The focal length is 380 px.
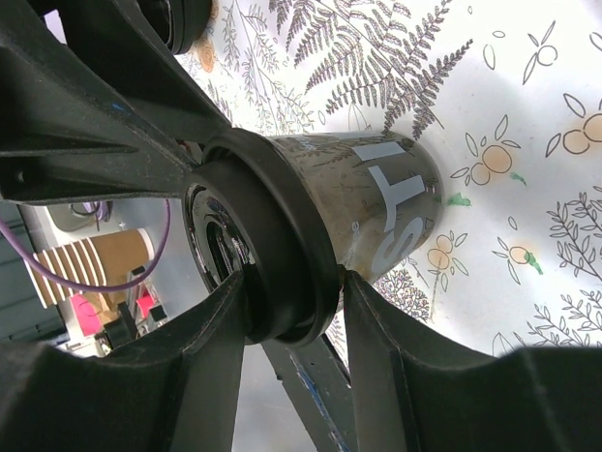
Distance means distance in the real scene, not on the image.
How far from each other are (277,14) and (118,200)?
0.652 metres

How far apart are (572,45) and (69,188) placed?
19.7cm

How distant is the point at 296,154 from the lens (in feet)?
0.432

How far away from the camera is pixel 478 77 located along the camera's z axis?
0.514 feet

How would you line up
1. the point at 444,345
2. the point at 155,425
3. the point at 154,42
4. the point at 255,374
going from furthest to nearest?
the point at 154,42 > the point at 255,374 > the point at 444,345 > the point at 155,425

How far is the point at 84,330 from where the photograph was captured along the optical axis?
1.788 meters

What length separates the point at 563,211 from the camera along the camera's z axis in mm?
146

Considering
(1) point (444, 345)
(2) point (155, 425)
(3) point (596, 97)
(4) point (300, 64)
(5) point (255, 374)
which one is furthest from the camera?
(4) point (300, 64)

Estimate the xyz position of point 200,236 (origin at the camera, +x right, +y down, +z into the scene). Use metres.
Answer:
(-0.040, 0.004, 0.154)

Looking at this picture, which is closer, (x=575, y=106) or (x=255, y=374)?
(x=255, y=374)

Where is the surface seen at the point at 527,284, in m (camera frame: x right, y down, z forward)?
(0.100, 0.026, 0.166)

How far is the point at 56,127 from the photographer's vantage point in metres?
0.142

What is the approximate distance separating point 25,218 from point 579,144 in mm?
2533

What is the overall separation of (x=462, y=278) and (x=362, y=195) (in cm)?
8.7

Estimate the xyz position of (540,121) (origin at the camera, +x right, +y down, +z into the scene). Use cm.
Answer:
(9.1, -4.0, 14.4)

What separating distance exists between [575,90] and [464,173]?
0.053m

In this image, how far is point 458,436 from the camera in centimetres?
3.5

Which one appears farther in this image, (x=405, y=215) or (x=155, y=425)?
(x=405, y=215)

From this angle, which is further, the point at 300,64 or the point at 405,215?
the point at 300,64

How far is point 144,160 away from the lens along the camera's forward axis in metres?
0.153

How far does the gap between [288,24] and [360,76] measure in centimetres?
6.7

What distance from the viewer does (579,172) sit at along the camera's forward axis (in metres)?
0.139

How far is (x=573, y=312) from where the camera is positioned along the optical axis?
0.155 m
